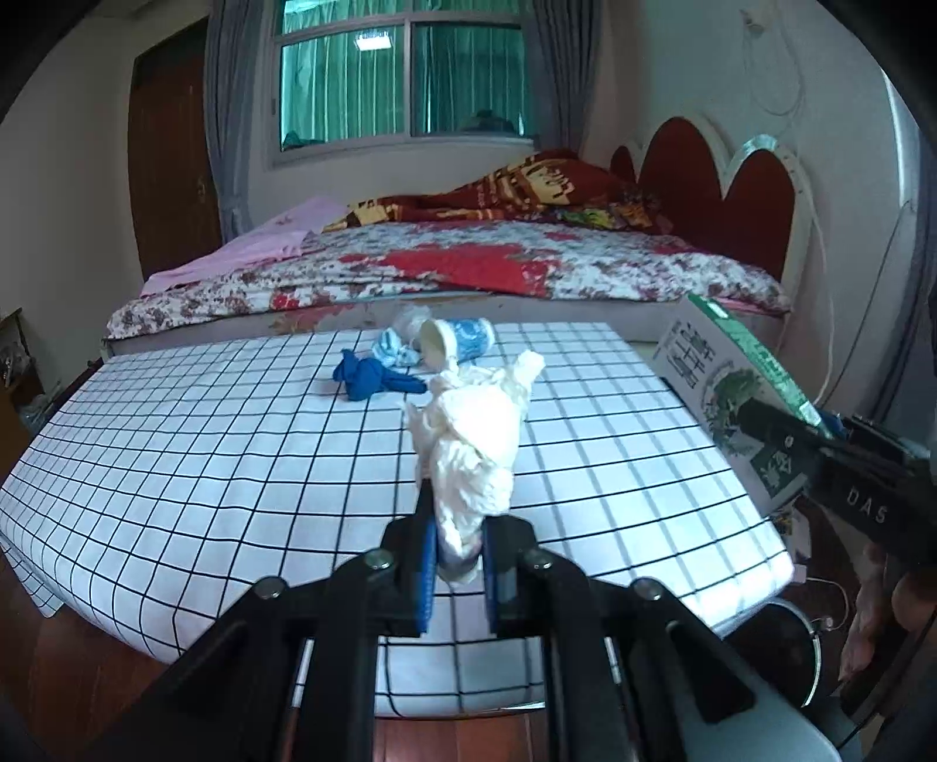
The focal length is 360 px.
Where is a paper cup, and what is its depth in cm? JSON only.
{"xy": [447, 342], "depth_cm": 44.1}
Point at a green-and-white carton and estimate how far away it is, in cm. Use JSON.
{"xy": [707, 356], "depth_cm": 16.5}
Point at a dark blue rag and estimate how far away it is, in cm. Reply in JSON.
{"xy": [366, 377], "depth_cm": 41.6}
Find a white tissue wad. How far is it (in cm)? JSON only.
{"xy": [467, 435], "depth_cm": 10.8}
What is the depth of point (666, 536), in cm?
24.9
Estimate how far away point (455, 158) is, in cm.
168.0
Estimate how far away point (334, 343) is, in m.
0.567
